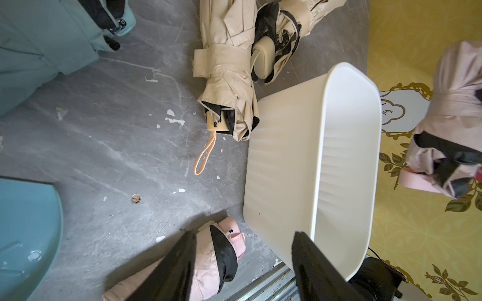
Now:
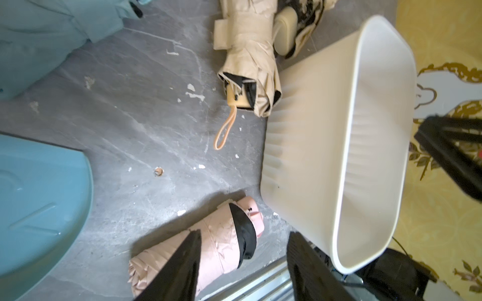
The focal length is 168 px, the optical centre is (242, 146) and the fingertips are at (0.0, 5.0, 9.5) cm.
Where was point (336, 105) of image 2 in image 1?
[307, 137]
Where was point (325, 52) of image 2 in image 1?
[297, 87]
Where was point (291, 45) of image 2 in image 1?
[269, 70]
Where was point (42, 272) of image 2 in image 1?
out of view
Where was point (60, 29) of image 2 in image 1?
[29, 67]
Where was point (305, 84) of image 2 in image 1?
[281, 113]
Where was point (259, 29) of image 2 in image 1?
[237, 61]
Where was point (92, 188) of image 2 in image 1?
[62, 222]
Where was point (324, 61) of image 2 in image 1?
[297, 96]
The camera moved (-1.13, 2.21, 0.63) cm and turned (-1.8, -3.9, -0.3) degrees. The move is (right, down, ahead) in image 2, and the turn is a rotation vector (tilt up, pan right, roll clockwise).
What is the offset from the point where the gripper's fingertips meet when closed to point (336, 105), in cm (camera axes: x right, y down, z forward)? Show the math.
In image 1: (307, 137)
Lens distortion: small, but non-square pixels can throw off triangulation
Estimated depth ≈ 16.1 cm
Right of the camera ≈ 9.0 cm
Down from the camera ≈ -3.6 cm
From the fingertips = (right, down, depth) − fingertips = (9.0, -3.6, 16.1) − (0.0, 5.0, 9.5) = (9.0, -8.6, 6.6) cm
Would the fingertips close on that exact spot? no
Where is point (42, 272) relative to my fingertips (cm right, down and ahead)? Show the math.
In image 1: out of view, so can't triangulate
Estimated depth ≈ 13.8 cm
Right of the camera ≈ -16.4 cm
Down from the camera ≈ 9.7 cm
From the fingertips = (right, down, depth) − fingertips = (-16.4, 9.7, 13.8) − (0.0, 5.0, 9.5) = (-16.4, 4.7, 4.3) cm
Would the fingertips close on that exact spot? no
